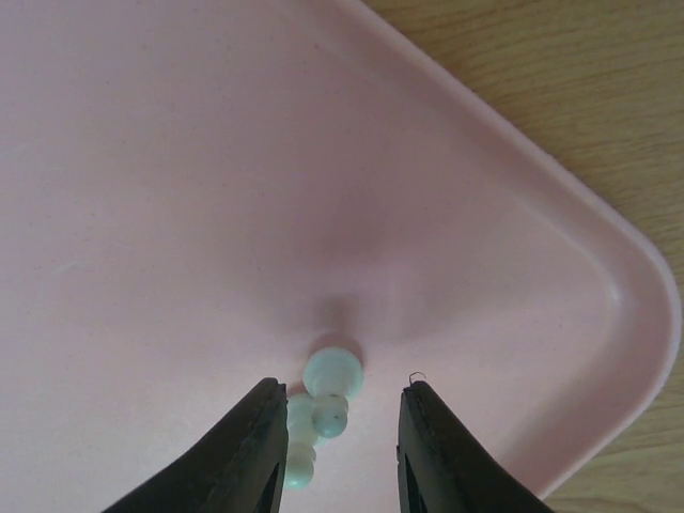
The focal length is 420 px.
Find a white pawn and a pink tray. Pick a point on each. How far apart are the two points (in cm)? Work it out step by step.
White pawn: pixel (333, 373), depth: about 10.4 cm
Pink tray: pixel (241, 179), depth: about 10.0 cm
Offset in the image plane: about 5.2 cm
Depth offset = 10.4 - 10.0 = 0.4 cm
Distance = sqrt(offset in the image plane^2 + depth offset^2) = sqrt(5.2^2 + 0.4^2) = 5.2 cm
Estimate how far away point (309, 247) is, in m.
0.104
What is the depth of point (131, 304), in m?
0.110
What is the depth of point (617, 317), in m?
0.106
